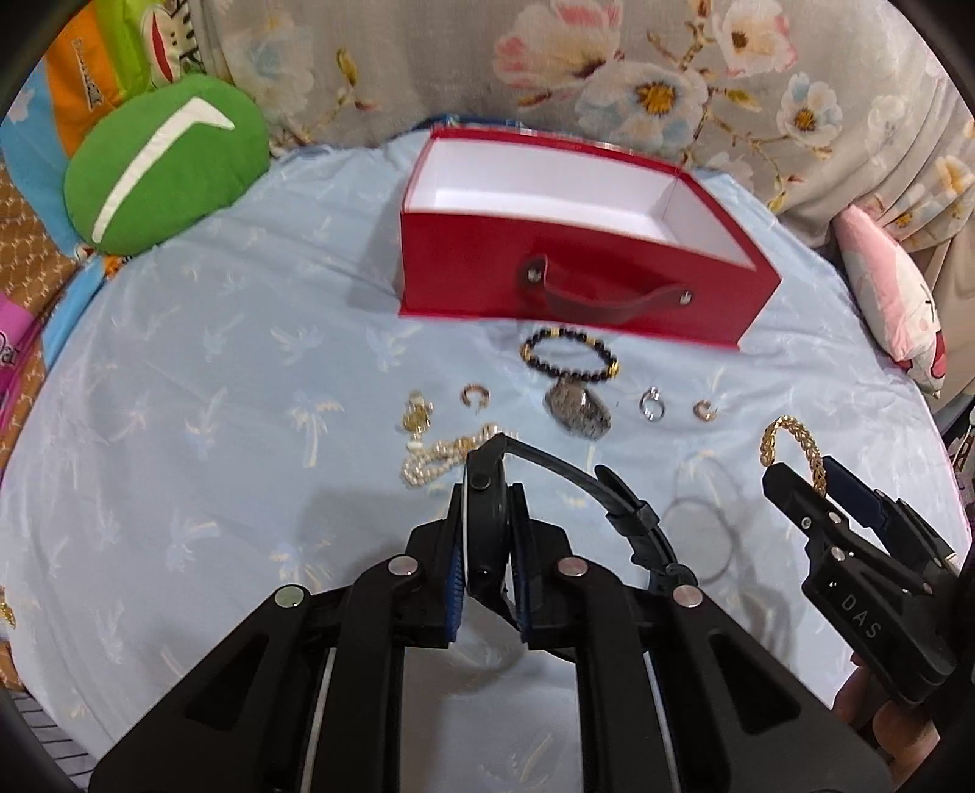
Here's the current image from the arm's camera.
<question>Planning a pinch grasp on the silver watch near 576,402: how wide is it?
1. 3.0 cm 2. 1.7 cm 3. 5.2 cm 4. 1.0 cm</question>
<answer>1</answer>
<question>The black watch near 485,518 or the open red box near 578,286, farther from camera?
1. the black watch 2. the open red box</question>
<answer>2</answer>
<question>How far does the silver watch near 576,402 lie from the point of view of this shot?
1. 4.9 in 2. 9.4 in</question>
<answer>2</answer>
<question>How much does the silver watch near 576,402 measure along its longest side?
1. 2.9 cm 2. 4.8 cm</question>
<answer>2</answer>
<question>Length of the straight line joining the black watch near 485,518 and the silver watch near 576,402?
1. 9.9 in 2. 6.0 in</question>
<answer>2</answer>
